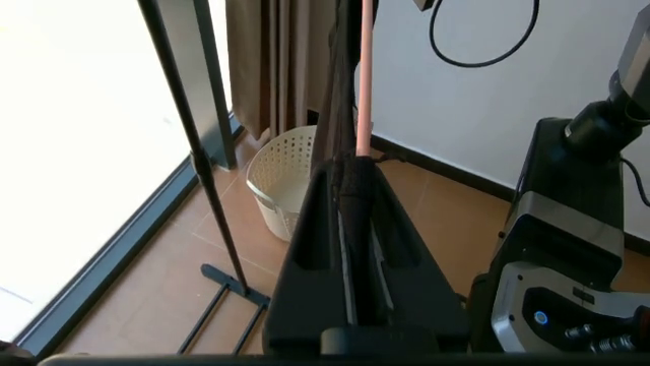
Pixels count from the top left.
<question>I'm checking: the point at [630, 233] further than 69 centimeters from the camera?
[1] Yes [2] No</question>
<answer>1</answer>
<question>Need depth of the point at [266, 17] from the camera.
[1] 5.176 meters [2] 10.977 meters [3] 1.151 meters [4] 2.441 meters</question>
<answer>3</answer>
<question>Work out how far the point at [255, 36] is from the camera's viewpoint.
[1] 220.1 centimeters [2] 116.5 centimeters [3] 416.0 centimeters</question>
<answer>2</answer>
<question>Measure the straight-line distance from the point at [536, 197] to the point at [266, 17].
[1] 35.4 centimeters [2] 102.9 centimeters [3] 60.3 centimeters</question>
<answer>2</answer>
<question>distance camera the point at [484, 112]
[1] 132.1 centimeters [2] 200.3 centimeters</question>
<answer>1</answer>
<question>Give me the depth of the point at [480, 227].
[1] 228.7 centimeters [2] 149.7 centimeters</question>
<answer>2</answer>
